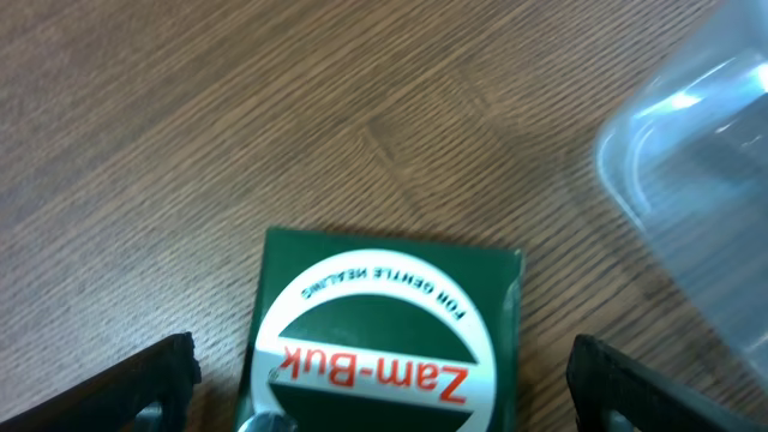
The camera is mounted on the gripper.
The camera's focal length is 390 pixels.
how much to move the arm left or right and up or down so it lines up with the small green box @ <382, 354>
(in cm)
0.0 centimeters right, 0.3 centimeters up
